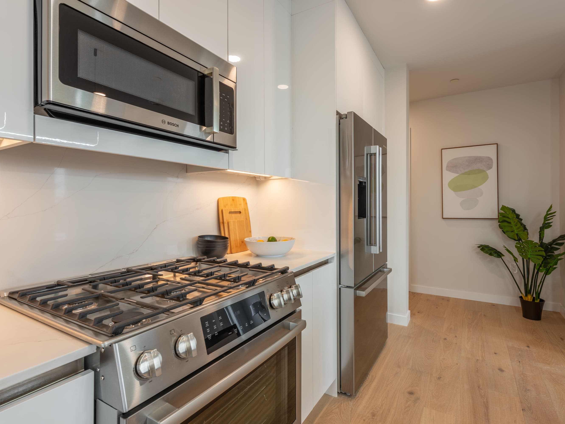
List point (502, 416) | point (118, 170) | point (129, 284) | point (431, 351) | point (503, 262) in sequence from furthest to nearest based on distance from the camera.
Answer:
point (503, 262), point (431, 351), point (502, 416), point (118, 170), point (129, 284)

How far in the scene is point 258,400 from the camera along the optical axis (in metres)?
1.15

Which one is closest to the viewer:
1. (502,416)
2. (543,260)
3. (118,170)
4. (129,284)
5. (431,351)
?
(129,284)

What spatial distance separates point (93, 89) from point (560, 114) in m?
4.34

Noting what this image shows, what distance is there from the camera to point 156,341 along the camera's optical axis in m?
0.78

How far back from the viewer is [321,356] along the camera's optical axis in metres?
1.83

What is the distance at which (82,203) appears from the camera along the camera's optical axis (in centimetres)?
128

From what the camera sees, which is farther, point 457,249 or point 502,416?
point 457,249

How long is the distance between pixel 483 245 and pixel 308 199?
9.14 ft

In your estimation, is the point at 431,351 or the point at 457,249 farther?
the point at 457,249

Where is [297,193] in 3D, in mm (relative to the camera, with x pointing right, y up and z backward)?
(98, 117, -2112)

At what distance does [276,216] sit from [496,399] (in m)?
1.77

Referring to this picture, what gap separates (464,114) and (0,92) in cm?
438

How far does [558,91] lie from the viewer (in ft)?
11.4

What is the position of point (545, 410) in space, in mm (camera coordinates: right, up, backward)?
(1530, -1151, -1868)

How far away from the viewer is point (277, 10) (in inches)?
77.7

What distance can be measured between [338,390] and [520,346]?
1.75 meters

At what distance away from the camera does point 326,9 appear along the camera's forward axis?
200 centimetres

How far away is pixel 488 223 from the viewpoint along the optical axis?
3.85m

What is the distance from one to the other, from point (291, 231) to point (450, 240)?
9.31 feet

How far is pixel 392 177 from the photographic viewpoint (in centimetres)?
322

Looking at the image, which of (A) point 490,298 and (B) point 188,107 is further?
(A) point 490,298

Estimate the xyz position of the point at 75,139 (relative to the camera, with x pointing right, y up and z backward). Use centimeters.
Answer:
(-60, 21, -97)
